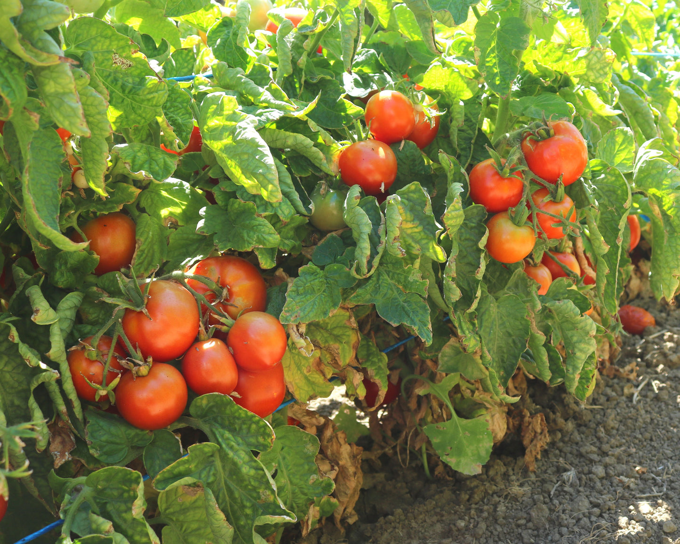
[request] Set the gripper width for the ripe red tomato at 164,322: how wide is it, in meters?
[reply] 0.067 meters
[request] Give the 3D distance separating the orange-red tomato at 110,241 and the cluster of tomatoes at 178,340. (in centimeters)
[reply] 13.3 centimeters
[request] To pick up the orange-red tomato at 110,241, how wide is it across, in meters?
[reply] 0.061 meters
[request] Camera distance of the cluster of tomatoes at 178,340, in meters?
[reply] 0.848 meters
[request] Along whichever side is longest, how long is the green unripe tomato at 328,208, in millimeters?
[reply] 50 millimeters
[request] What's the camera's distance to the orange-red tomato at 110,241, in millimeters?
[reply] 898 millimeters
